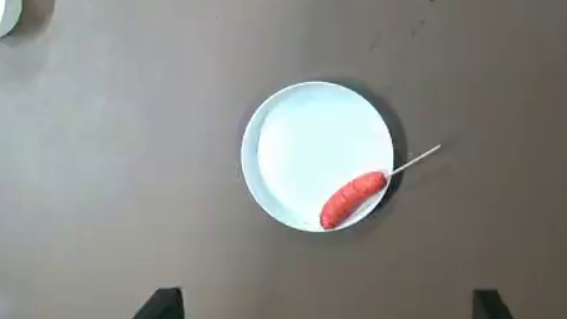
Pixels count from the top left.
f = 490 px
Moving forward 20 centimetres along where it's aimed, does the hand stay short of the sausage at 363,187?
Yes

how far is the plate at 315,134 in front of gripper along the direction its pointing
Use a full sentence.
Along the gripper's pointing direction, the plate at 315,134 lies ahead of the fingertips by 43.9 centimetres.

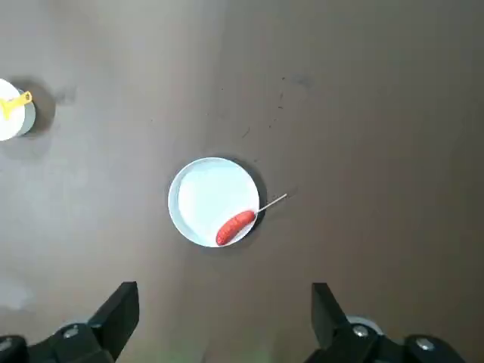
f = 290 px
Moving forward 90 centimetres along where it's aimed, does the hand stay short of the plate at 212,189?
No

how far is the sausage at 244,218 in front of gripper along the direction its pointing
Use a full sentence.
Along the gripper's pointing direction, the sausage at 244,218 lies ahead of the fingertips by 41.7 centimetres.

